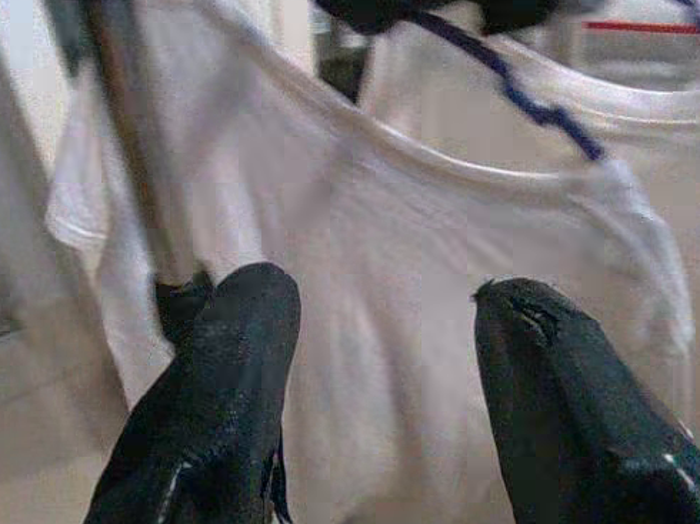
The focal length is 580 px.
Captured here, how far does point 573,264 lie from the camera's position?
28.5cm

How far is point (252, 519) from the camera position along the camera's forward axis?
0.07m

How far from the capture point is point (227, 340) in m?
0.07

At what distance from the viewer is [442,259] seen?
319mm

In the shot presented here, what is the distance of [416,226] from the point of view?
0.31 m

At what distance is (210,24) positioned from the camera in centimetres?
29.1

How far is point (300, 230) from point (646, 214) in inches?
7.17

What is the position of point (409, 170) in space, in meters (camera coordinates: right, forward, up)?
(0.030, 0.291, 0.046)

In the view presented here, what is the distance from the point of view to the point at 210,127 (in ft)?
1.06

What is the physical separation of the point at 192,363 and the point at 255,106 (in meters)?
0.26

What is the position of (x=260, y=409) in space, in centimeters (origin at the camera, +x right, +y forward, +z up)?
(-1.1, 6.9, -1.8)

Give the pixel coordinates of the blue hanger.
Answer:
(486,54)

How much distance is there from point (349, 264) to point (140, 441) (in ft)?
0.94

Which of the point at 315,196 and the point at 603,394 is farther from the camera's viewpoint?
the point at 315,196

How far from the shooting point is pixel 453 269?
0.32 m

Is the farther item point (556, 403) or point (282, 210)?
point (282, 210)

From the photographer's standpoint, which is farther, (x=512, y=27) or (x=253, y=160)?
(x=253, y=160)

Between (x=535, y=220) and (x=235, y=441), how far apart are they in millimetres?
243
